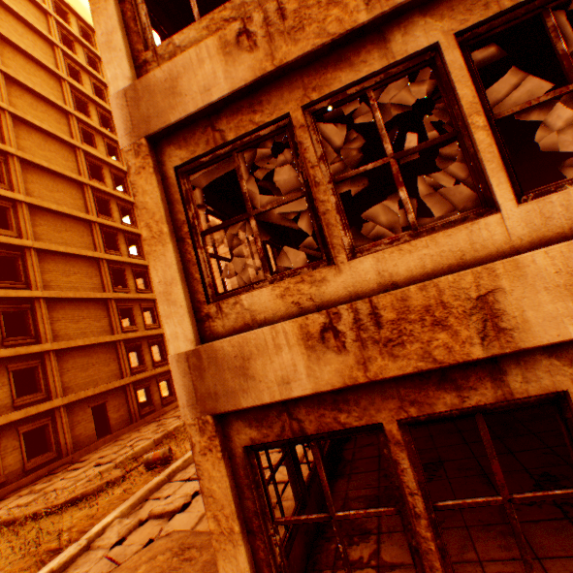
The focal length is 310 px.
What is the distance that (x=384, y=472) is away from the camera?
5.61 m

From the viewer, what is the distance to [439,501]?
2.61 meters

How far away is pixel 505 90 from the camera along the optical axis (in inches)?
195

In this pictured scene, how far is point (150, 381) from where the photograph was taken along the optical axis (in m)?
23.8

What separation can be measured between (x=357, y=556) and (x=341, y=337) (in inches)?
127

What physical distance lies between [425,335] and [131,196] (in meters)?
31.3

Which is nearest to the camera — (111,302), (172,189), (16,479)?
(172,189)

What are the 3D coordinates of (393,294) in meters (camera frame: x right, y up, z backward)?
(0.89, -0.07, -2.59)

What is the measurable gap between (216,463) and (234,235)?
332 cm

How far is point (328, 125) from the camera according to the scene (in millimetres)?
4540

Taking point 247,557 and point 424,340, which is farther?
point 247,557

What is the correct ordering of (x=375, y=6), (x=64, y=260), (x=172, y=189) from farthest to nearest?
(x=64, y=260) > (x=172, y=189) > (x=375, y=6)

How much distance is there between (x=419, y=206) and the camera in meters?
10.3

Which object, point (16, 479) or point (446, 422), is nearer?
point (446, 422)

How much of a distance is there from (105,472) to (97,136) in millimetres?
26468

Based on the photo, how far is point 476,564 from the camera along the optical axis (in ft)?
10.9

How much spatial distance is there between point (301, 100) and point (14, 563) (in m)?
9.87

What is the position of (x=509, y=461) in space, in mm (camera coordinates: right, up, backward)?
(3564, -2813, -4936)

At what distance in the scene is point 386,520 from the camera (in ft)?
14.4

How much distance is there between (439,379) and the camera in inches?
101

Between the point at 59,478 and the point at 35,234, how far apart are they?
13871mm

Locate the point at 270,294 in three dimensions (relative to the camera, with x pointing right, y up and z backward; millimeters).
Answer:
(-162, -80, -3026)

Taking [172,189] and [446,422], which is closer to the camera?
[172,189]
